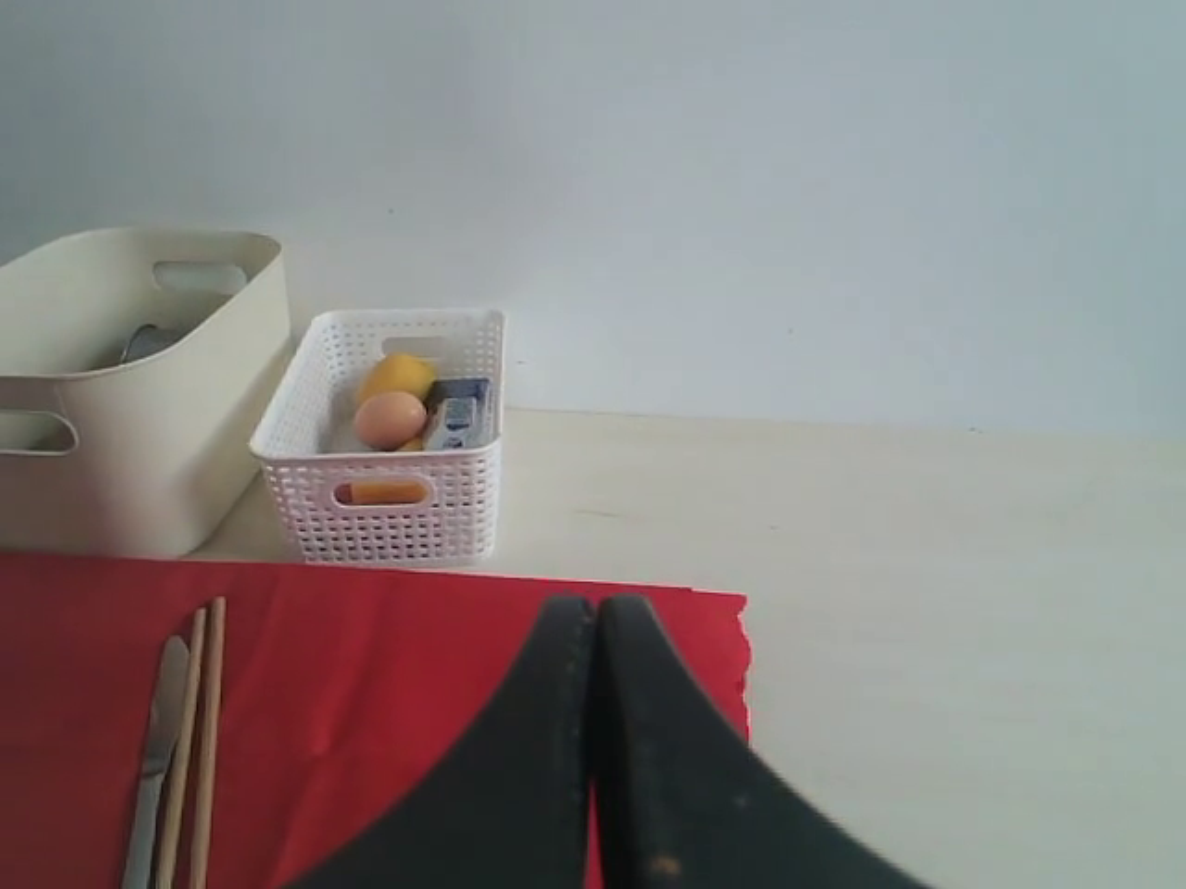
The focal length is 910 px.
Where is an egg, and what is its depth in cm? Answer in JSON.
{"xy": [390, 417], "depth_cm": 64.2}
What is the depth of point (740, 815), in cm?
7.0
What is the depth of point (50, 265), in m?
0.68
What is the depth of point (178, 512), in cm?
56.9
